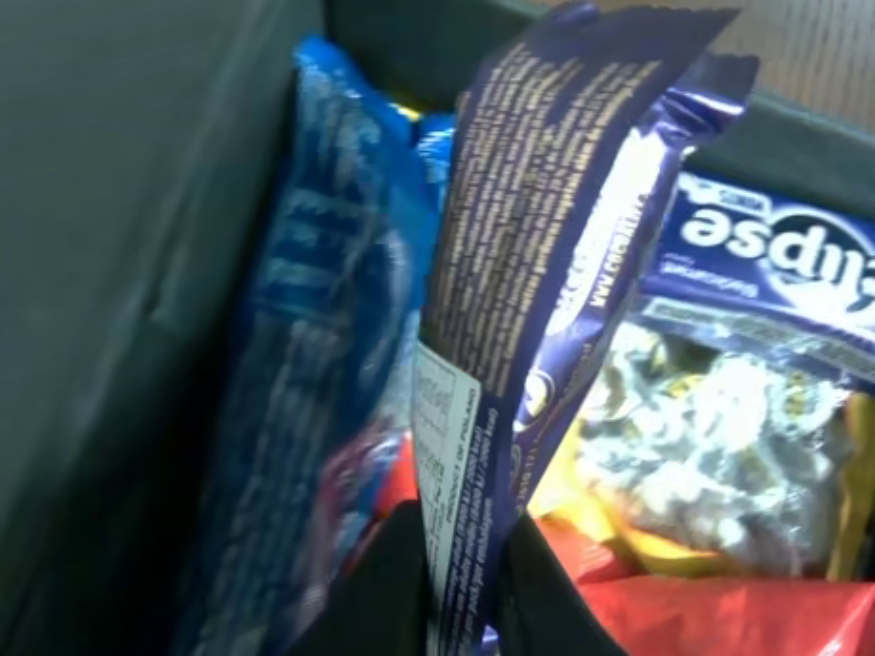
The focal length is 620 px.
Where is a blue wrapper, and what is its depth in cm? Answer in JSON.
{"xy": [782, 281], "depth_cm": 13.3}
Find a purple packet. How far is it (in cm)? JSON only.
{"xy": [578, 128], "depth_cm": 6.6}
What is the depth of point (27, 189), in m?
0.108
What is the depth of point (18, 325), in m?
0.100
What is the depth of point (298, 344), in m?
0.120
